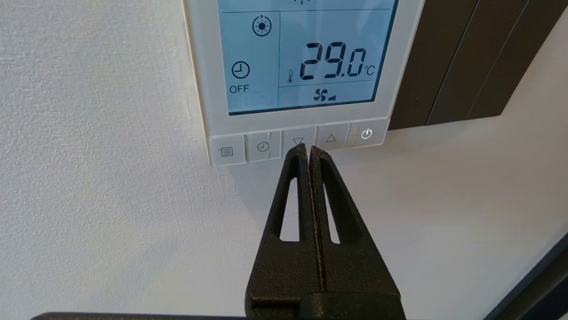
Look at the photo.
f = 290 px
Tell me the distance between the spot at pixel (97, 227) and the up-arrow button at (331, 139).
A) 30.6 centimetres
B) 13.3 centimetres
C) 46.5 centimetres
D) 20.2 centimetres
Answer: B
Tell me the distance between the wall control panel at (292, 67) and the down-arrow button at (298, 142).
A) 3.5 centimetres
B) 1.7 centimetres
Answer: A
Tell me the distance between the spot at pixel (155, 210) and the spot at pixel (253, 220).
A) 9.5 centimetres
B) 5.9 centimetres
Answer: B
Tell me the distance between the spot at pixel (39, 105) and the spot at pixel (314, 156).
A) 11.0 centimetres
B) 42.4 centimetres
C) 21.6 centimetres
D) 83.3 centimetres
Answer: A
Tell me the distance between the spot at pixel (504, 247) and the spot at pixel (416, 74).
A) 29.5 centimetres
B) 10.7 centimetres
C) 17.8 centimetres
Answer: A
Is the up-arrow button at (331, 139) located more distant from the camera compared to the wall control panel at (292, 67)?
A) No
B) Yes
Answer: B
